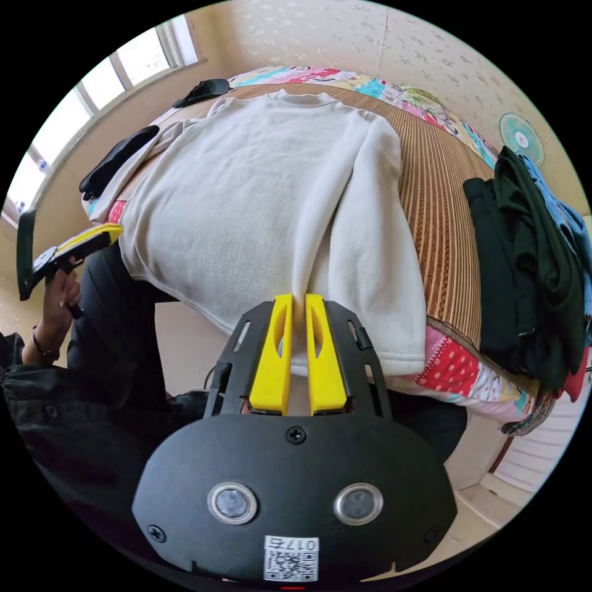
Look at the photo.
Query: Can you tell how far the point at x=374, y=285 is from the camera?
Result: 14.1 cm from the camera.
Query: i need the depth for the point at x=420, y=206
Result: That's 19.6 cm.
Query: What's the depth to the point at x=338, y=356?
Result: Its depth is about 7.7 cm.
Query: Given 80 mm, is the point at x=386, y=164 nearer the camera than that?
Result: no
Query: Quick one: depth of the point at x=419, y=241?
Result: I'd say 18.0 cm.
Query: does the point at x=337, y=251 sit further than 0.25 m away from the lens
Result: no
